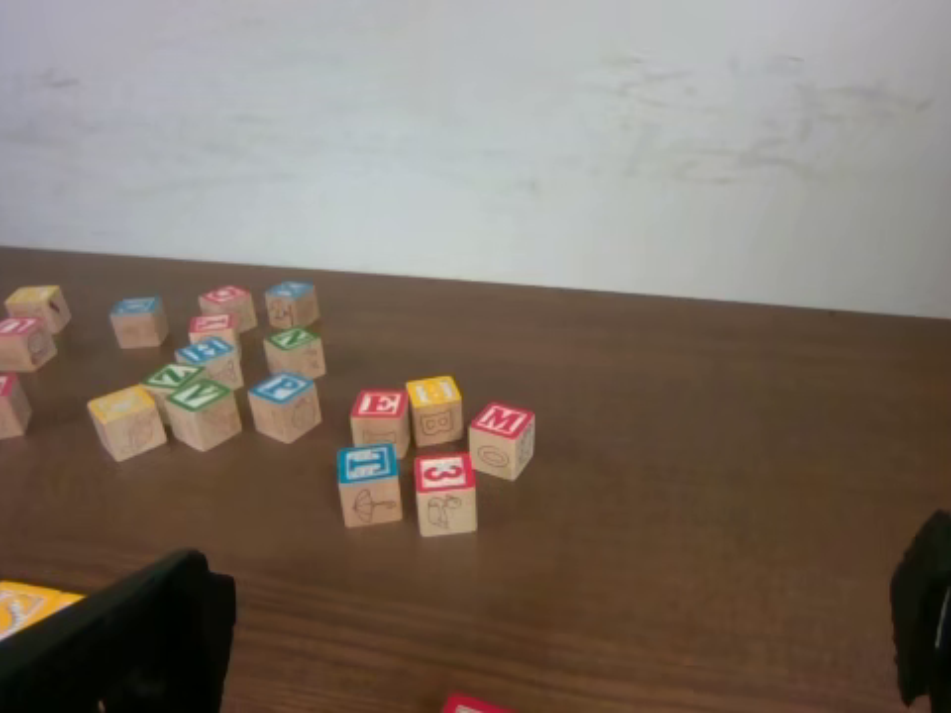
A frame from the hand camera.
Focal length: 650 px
Operator: Hit the blue-printed cube at [286, 395] from its right side, as seen in the image: would it move toward the picture's middle?
Robot: no
Operator: Would panning the wrist camera slightly right bring the blue-printed cube at [286, 395] nearer the image centre?
Robot: no
